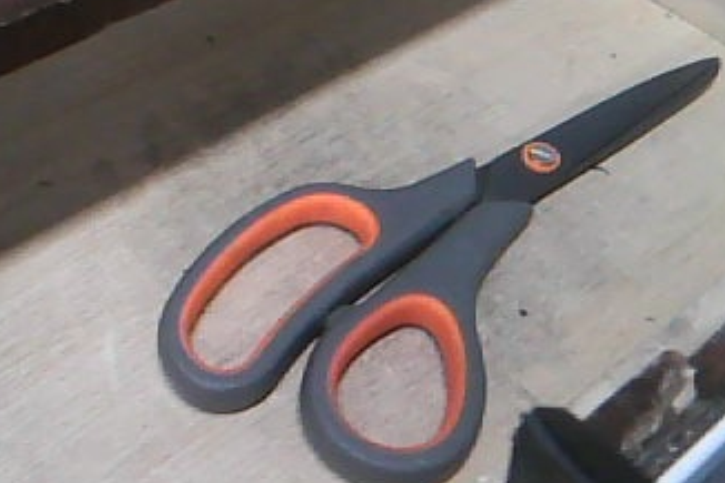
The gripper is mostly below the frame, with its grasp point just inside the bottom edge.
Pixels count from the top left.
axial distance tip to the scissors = 6.3 in.
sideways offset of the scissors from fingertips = Right by 2.0 in.
